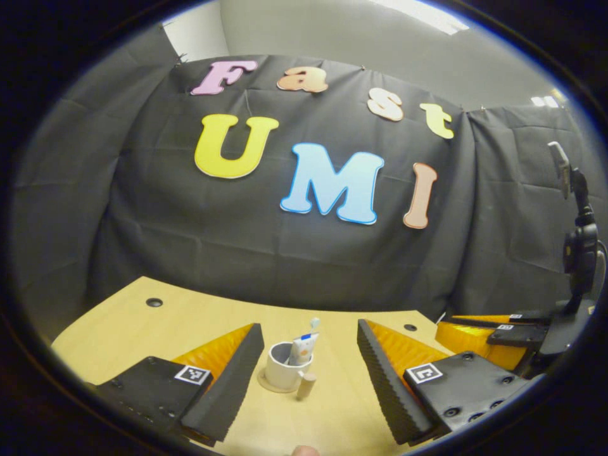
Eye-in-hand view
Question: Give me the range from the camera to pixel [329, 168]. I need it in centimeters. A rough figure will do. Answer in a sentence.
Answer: It's about 84 cm away.

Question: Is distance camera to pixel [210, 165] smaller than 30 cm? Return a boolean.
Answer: False

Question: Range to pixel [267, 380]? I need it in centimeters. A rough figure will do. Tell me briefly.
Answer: Maybe 31 cm.

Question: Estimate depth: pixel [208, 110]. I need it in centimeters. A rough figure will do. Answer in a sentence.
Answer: The depth is 74 cm.

